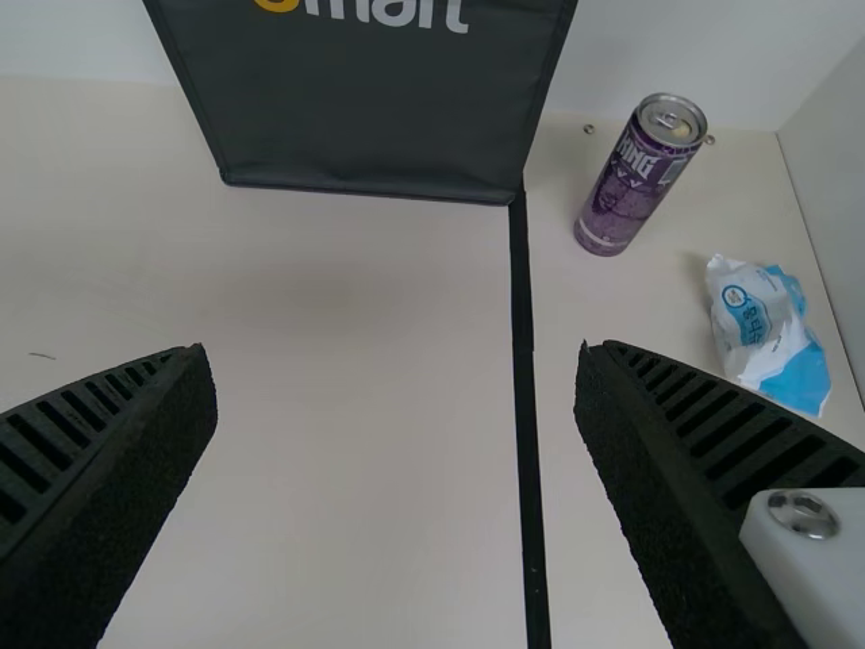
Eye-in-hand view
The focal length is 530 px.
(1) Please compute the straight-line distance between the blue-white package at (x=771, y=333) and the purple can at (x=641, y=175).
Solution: 171 millimetres.
